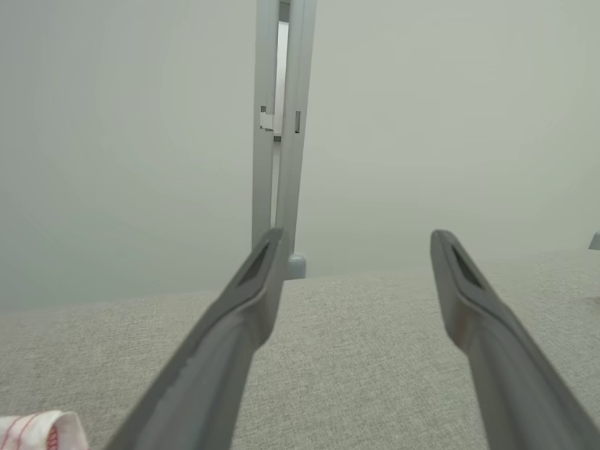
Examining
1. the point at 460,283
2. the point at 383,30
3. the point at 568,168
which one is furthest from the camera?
the point at 568,168

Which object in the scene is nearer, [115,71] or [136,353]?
[136,353]

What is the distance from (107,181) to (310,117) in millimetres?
326

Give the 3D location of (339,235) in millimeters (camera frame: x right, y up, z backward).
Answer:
(81, -21, -702)

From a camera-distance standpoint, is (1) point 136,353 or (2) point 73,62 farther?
(2) point 73,62

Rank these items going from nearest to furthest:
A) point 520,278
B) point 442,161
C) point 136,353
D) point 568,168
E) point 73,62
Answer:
point 136,353
point 520,278
point 73,62
point 442,161
point 568,168

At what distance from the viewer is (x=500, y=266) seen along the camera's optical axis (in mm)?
429

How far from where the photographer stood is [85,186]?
0.557 metres

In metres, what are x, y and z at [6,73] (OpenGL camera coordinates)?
(-0.369, 0.191, -0.477)

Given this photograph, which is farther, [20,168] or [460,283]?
[20,168]

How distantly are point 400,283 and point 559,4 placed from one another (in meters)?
0.686

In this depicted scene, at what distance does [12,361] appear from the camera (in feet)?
0.844

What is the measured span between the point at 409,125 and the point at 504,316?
630 mm

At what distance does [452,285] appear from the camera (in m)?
0.081

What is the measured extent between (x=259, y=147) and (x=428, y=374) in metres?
0.455

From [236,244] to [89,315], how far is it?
35.5 cm

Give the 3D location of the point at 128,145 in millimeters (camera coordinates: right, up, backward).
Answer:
(-249, 117, -548)

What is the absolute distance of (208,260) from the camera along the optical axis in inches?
25.94

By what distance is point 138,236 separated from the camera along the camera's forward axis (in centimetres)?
60.9

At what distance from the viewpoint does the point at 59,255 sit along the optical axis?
0.587 metres

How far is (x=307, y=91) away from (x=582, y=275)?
48.2 centimetres

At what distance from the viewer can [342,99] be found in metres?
0.593

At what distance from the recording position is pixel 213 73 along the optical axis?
0.538m
